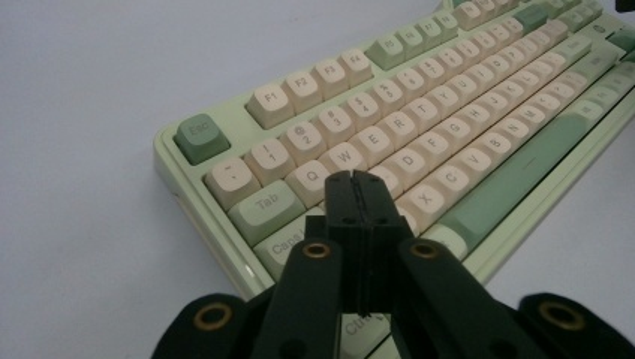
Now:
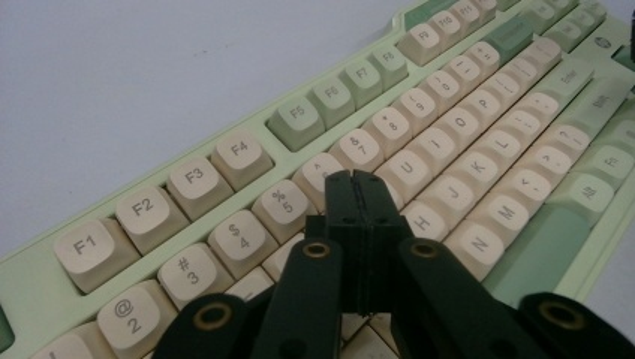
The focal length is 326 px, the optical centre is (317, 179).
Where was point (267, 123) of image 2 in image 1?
[365, 53]
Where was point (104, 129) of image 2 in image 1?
[232, 60]
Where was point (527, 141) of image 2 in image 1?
[545, 78]
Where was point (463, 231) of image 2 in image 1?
[502, 120]
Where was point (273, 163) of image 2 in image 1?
[372, 76]
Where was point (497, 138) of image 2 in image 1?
[523, 74]
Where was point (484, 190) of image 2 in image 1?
[515, 102]
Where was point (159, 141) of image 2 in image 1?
[273, 71]
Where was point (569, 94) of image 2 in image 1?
[574, 55]
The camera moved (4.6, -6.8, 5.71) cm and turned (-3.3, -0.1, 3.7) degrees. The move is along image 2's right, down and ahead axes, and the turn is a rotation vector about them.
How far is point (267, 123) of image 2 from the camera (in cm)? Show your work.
In image 1: (365, 53)
Lens distortion: small
Without the rotation = (365, 53) rotated by (3.3, 0.1, -3.7) degrees = (358, 28)
Disparity in y = 28 - 123 = -95 px
Pixels from centre = 28 - 179 = -151 px
Depth = (focal length · move down - pixels from centre · move ahead) / disparity = (326 · (-6.8) - (-151) · 5.71) / (-95) = (-2216.8 - (-862.21)) / (-95) = -1354.59 / (-95) = 14.3 cm
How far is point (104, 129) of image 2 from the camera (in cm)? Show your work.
In image 1: (232, 60)
Lens distortion: small
Without the rotation = (232, 60) rotated by (3.3, 0.1, -3.7) degrees = (222, 44)
Disparity in x = 222 - 104 = 118 px
Pixels from centre = 222 - 317 = -95 px
Depth = (focal length · move right - pixels from centre · move ahead) / disparity = (326 · 4.6 - (-95) · 5.71) / 118 = (1499.6 - (-542.45)) / 118 = 2042.05 / 118 = 17.3 cm
